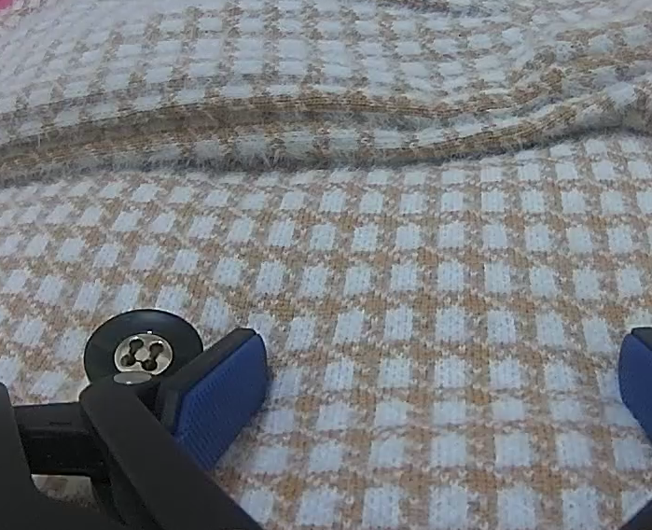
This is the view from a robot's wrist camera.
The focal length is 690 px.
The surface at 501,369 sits 0.141 metres from the camera.
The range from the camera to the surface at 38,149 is 0.215 metres.
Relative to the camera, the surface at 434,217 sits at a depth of 0.187 metres.
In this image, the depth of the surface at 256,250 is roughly 0.183 metres.
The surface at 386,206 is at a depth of 0.194 metres.
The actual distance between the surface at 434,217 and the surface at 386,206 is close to 0.014 metres.
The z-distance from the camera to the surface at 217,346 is 0.132 metres.
